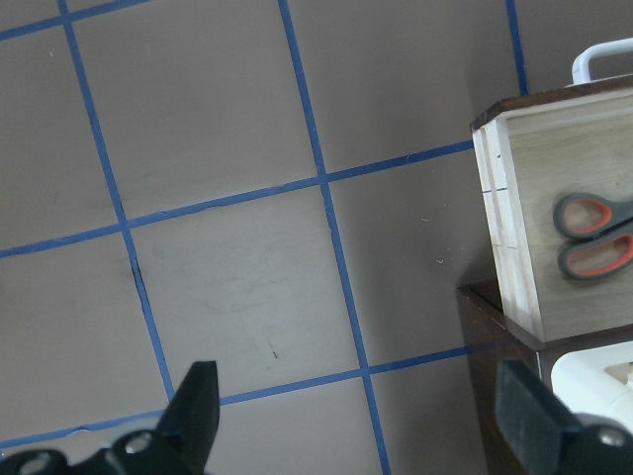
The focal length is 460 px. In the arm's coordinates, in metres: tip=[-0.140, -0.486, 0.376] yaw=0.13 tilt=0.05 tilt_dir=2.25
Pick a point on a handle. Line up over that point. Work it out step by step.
Handle: at (598, 257)
Spot straight below the gripper: (337, 266)
Gap right in the image ≈ 0.231 m
Gap up in the image ≈ 0.021 m
Image right, in the arm's axes = (cos(yaw), sin(yaw)) = (cos(0.13), sin(0.13)) = (0.992, 0.130)
Image up, in the arm's axes = (-sin(yaw), cos(yaw)) = (-0.130, 0.992)
Move = gap right × image right + gap up × image up = 0.231 × (0.992, 0.130) + 0.021 × (-0.130, 0.992) = (0.226, 0.051) m
Target = tip + move = (-0.140, -0.486) + (0.226, 0.051) = (0.086, -0.435) m
Length of the move = √(0.226² + 0.051²) = 0.232 m
Lined up before moving (within 0.02 m)? 0.232 ≥ 0.02, so no
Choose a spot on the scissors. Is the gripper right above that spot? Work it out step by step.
Scissors: at (596, 222)
Spot straight below the gripper: (337, 266)
Gap right in the image ≈ 0.225 m
Gap up in the image ≈ 0.053 m
Image right, in the arm's axes = (cos(yaw), sin(yaw)) = (cos(0.13), sin(0.13)) = (0.992, 0.130)
Image up, in the arm's axes = (-sin(yaw), cos(yaw)) = (-0.130, 0.992)
Move = gap right × image right + gap up × image up = 0.225 × (0.992, 0.130) + 0.053 × (-0.130, 0.992) = (0.216, 0.082) m
Target = tip + move = (-0.140, -0.486) + (0.216, 0.082) = (0.076, -0.404) m
Length of the move = √(0.216² + 0.082²) = 0.231 m
Lined up (within 0.02 m)? 0.231 ≥ 0.02, so no
